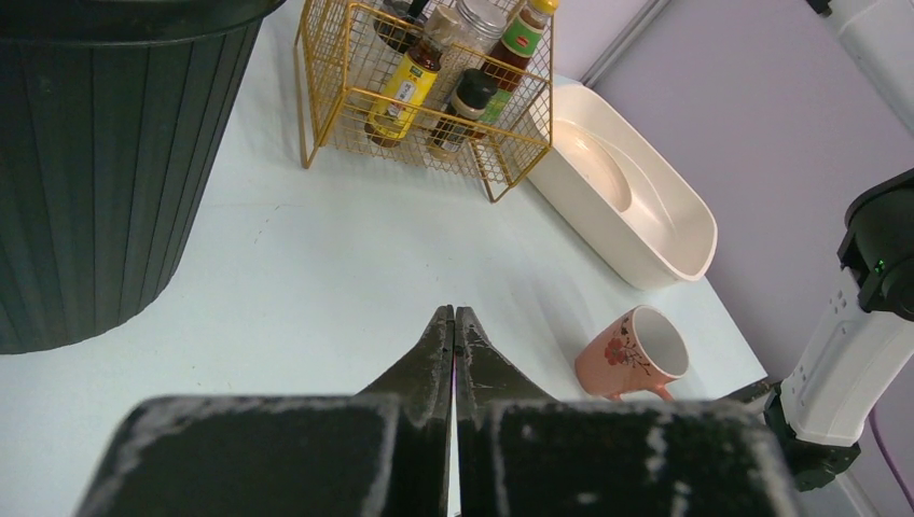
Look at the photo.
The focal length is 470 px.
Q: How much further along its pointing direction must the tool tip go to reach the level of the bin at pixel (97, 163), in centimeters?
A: 6.3
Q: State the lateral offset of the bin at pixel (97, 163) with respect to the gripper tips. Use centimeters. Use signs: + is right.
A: -14.0
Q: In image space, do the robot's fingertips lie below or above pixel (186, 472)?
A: above
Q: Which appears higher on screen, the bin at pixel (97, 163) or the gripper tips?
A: the bin at pixel (97, 163)
